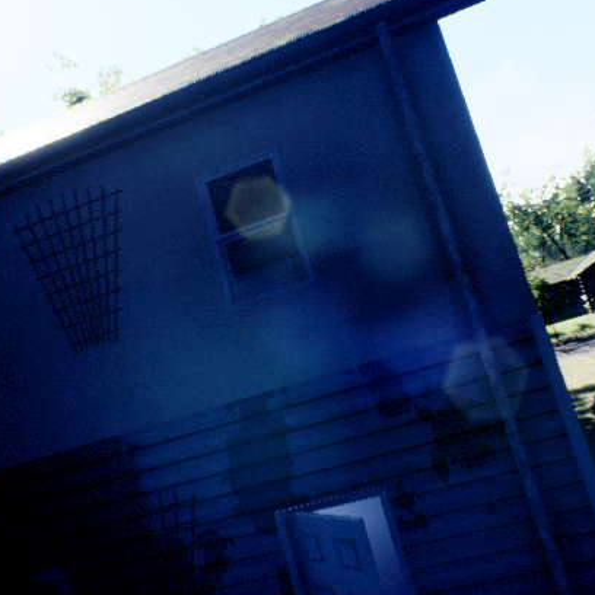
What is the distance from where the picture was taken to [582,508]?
418 centimetres

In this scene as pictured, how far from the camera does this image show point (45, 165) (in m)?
5.84

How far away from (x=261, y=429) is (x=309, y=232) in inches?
86.7

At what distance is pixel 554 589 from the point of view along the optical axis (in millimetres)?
4233

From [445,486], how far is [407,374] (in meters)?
1.16

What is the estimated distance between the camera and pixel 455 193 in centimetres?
463

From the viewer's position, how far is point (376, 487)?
477 cm

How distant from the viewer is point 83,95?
2051 centimetres

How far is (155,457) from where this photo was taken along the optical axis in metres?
5.59

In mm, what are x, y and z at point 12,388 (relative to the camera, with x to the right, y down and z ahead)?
(-3418, 1093, 6221)

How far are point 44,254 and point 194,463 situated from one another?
3.15m

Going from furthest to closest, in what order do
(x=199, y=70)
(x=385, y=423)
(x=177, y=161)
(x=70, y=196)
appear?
(x=199, y=70)
(x=70, y=196)
(x=177, y=161)
(x=385, y=423)

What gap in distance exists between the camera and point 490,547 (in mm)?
4426

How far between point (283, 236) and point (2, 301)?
9.69 meters

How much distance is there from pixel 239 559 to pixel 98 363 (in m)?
2.73

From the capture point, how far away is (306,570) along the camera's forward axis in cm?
498

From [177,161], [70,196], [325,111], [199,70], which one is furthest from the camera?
[199,70]

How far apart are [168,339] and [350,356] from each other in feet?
7.00

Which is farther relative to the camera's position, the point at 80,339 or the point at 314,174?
the point at 80,339

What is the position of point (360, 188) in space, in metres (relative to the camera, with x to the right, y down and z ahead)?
(0.70, -1.18, 4.94)

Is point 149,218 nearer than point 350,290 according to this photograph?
No

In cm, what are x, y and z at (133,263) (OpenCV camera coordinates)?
(-189, -42, 577)
